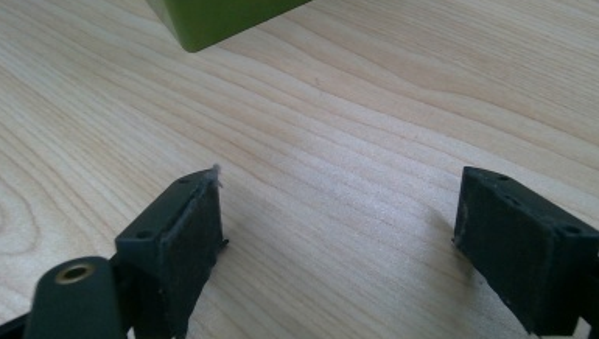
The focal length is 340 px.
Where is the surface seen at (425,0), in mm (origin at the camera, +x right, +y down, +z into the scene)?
(63, -84, 164)

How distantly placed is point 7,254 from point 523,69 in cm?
20.0

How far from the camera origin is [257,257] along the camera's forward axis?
103 mm

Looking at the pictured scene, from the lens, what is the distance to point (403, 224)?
10.8 centimetres

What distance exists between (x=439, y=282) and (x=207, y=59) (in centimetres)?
12.3

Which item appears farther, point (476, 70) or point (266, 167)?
point (476, 70)

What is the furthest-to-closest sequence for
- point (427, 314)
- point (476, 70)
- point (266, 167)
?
point (476, 70) → point (266, 167) → point (427, 314)

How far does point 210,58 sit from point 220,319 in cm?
10.4

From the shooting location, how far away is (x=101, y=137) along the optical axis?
126 mm

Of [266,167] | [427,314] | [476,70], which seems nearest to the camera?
[427,314]

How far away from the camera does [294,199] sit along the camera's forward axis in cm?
11.3

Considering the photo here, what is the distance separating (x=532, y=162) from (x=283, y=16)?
122 millimetres

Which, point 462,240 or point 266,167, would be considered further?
point 266,167

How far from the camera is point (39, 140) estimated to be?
4.97 inches

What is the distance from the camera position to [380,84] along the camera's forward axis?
13.7cm

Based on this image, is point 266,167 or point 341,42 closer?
point 266,167

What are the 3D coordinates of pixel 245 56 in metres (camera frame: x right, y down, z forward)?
(-0.023, -0.049, 0.146)

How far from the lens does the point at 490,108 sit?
130mm

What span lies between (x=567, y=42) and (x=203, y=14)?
6.35 inches

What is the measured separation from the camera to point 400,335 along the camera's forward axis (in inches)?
3.63

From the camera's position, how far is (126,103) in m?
0.134

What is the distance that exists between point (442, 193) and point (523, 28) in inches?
3.98

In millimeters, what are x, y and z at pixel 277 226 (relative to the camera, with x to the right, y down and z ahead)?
(-7, 18, 108)
